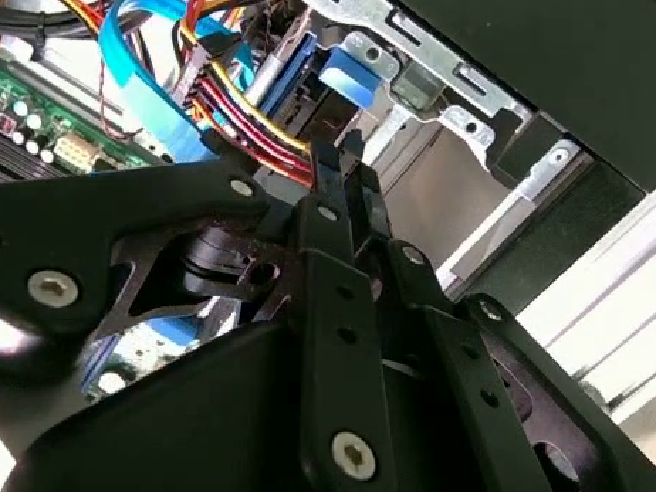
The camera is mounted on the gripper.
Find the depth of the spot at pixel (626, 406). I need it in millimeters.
429 mm

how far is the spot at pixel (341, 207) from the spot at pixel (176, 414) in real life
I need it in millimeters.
68 mm

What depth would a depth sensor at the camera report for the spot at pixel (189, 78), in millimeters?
158 mm

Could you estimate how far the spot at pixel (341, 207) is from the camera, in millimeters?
126 mm

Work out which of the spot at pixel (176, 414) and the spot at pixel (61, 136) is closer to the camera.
the spot at pixel (176, 414)

